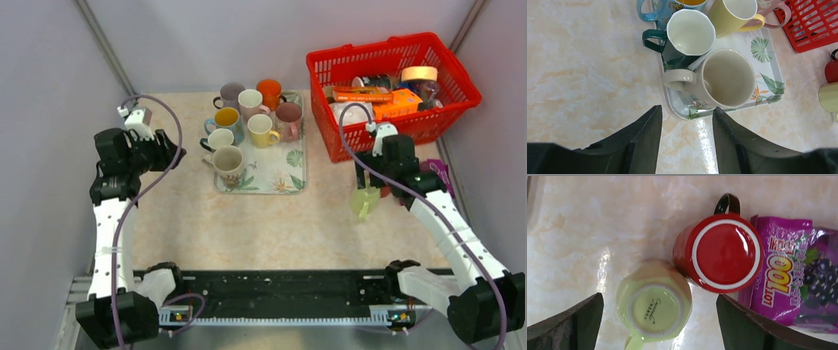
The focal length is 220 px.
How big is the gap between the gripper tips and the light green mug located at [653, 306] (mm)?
39 mm

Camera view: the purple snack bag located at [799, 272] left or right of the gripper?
right

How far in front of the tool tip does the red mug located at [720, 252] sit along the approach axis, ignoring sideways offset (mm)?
70 mm

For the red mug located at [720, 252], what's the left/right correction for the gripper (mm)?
58 mm right

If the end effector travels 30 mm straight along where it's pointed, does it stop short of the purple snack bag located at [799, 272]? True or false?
true

